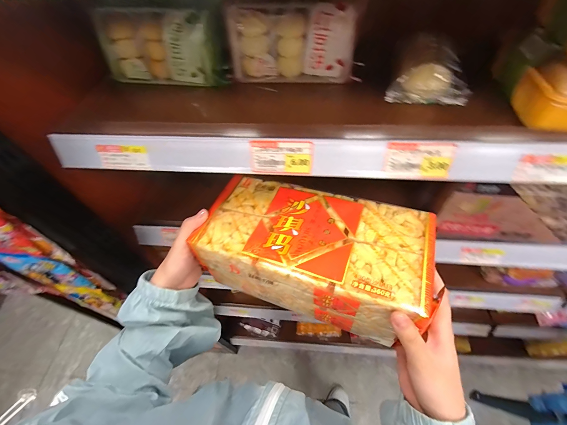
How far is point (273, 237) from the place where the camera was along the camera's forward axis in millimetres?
278

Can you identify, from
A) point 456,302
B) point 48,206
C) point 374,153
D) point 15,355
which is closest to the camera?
point 374,153

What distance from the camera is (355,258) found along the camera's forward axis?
0.258 metres

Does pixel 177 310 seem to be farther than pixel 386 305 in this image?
Yes

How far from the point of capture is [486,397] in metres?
1.080

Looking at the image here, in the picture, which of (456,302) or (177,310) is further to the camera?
(456,302)

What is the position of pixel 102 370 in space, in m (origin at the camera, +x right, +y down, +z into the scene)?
(-0.217, 0.189, 0.312)

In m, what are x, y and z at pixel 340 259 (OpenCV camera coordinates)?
(0.055, 0.046, 0.252)

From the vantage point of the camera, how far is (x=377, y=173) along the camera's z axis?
0.966 ft

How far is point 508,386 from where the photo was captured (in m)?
1.218

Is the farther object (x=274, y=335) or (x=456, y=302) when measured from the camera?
(x=274, y=335)

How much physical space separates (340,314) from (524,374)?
1498 mm

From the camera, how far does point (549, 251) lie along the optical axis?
417 mm

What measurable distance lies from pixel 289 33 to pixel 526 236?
0.465 metres

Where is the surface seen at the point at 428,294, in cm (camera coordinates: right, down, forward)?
(12.4, 7.1, 22.5)

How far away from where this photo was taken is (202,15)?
308 mm

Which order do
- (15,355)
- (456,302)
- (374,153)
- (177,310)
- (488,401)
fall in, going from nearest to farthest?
(374,153), (177,310), (456,302), (488,401), (15,355)

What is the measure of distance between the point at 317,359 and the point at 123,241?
106.0 cm

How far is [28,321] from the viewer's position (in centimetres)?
142.3

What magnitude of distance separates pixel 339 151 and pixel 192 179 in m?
0.427

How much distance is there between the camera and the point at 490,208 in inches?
14.61

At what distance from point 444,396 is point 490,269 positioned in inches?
20.15

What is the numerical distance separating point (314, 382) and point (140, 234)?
1.132 m
